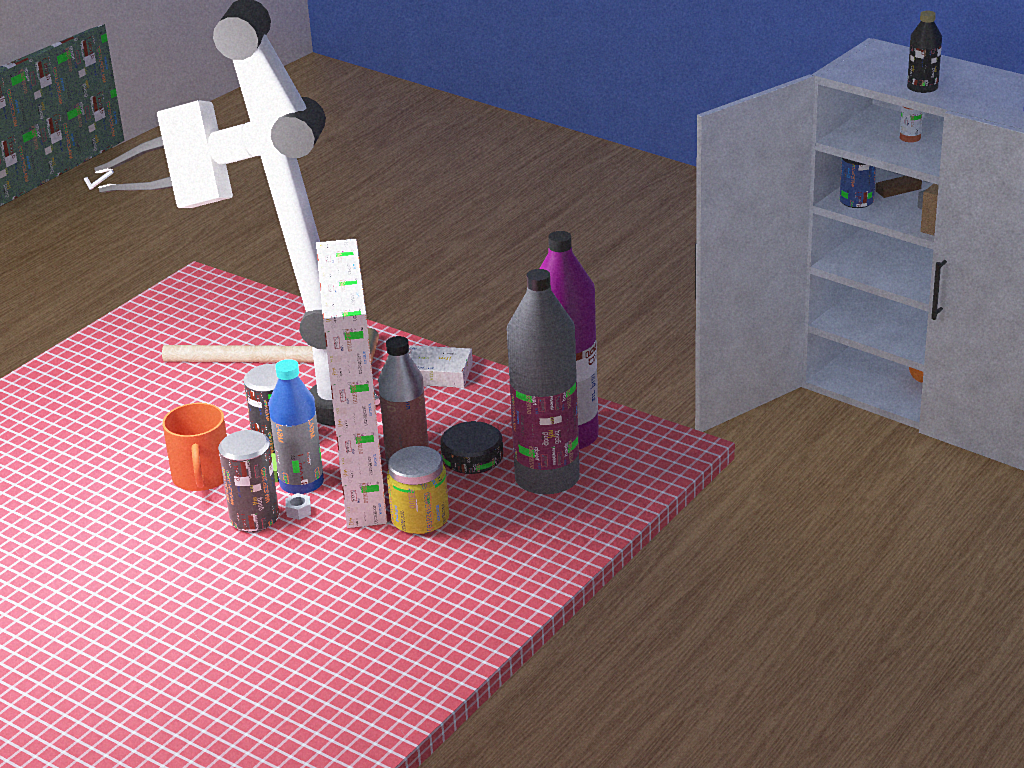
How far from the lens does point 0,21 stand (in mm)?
5268

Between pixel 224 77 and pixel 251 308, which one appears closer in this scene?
pixel 251 308

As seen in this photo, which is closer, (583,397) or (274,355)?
(583,397)

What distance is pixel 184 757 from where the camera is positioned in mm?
2189

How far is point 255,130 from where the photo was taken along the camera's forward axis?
2.529m

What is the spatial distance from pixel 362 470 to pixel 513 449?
0.715 ft

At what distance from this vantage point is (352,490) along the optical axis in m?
2.510

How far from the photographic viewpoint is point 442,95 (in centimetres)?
593.2

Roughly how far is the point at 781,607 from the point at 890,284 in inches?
32.38

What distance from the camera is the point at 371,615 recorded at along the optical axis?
238.7 centimetres

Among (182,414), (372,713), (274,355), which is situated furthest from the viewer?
(274,355)

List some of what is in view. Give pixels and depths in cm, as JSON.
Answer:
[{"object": "can", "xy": [249, 480], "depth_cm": 249.6}, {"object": "mug", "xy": [195, 445], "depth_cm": 258.1}]

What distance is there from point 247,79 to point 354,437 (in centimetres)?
48.0

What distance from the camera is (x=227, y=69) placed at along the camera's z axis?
235.93 inches

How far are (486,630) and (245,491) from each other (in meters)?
0.383

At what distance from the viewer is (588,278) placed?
2.569m

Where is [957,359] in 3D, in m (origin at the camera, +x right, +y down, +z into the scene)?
(0.946, -0.052, 4.119)

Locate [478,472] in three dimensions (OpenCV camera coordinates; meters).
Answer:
(-0.045, 0.120, 2.627)
